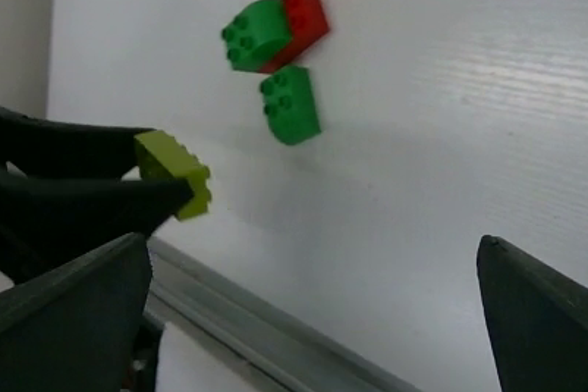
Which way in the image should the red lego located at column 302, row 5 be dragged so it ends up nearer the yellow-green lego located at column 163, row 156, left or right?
left
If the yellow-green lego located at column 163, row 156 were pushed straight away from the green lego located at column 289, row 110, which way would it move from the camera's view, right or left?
left
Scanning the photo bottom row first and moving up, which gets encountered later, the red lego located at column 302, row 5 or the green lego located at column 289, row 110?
the red lego
